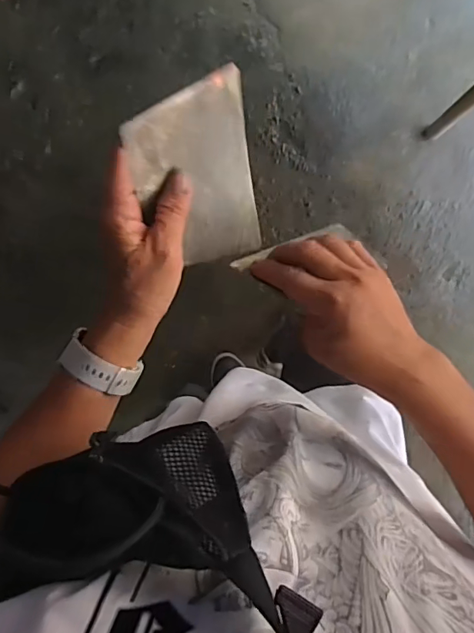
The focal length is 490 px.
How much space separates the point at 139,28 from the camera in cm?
135.3

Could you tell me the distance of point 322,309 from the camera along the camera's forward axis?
0.374m

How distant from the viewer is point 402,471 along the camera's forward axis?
1.762ft

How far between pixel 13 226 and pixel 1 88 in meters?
0.365

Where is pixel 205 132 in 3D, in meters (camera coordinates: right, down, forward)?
(-0.024, -0.137, 0.368)

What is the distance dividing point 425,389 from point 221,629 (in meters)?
0.221

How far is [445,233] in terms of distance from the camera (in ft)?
4.684

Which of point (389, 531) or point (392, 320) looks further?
point (392, 320)

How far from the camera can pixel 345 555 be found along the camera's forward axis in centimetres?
29.2

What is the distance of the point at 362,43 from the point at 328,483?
1369 millimetres

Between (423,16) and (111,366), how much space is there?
1465 millimetres

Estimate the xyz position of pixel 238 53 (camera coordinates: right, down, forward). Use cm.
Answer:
(0.5, -72.5, 136.2)

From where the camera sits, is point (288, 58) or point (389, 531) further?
point (288, 58)

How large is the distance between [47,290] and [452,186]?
3.972ft

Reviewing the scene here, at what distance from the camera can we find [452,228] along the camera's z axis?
1.426 metres

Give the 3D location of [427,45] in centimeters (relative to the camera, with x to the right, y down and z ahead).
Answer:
(53.5, -76.2, 138.7)

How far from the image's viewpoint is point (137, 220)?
36.1cm

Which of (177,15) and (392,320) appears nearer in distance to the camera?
(392,320)

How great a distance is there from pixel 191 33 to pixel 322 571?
4.754ft

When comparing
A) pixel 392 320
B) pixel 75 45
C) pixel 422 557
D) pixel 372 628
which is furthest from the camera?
pixel 75 45

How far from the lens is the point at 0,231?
137.6cm

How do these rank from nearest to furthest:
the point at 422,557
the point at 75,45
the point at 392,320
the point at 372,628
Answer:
the point at 372,628, the point at 422,557, the point at 392,320, the point at 75,45

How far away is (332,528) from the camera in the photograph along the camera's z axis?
31.5 centimetres
